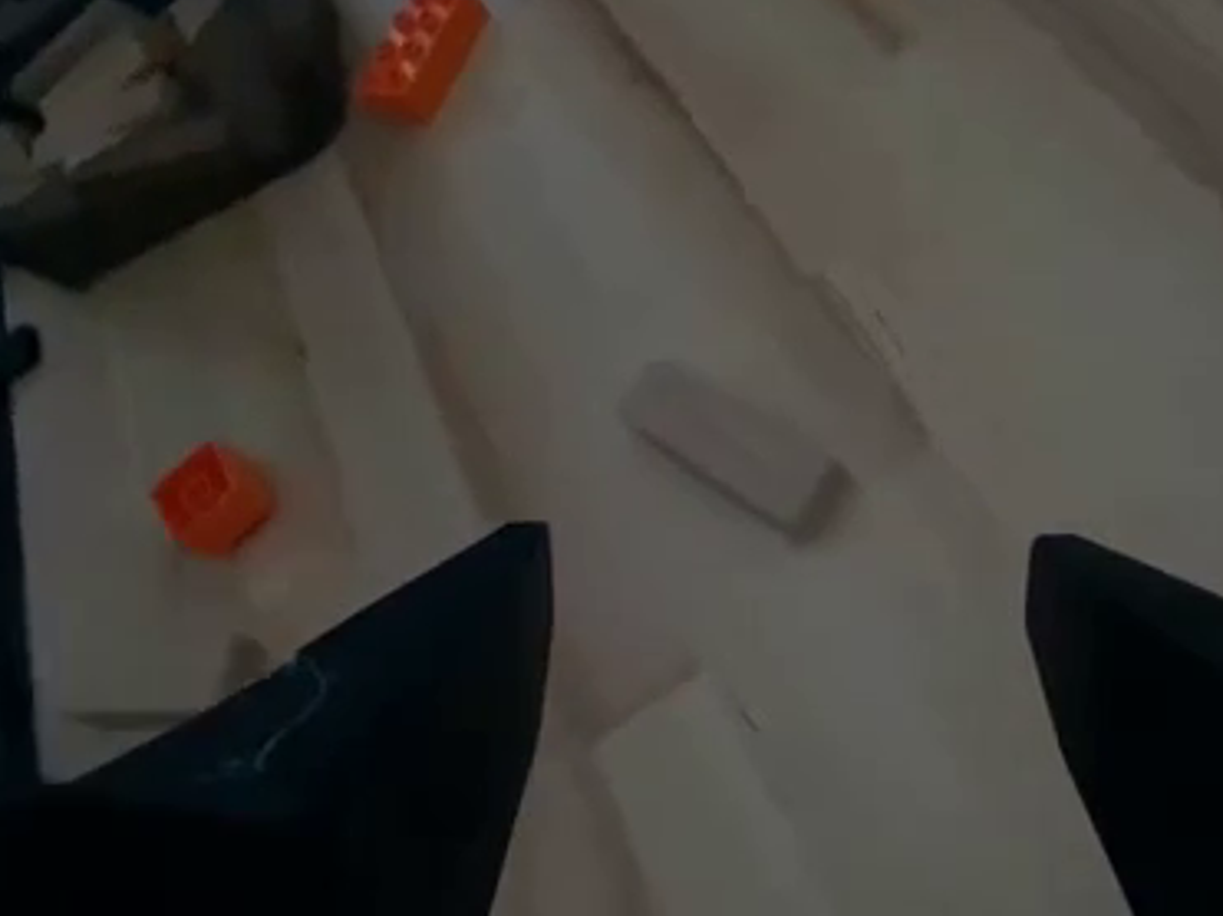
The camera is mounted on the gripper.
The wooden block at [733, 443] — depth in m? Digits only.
0.329
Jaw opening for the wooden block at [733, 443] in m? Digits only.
0.026
